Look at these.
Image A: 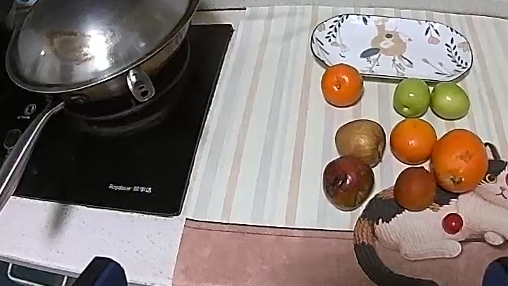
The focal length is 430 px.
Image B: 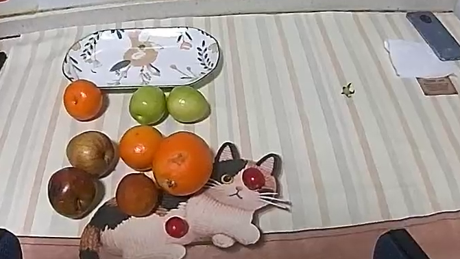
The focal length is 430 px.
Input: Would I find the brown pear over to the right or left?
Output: left
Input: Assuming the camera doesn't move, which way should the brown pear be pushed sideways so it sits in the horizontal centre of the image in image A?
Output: left
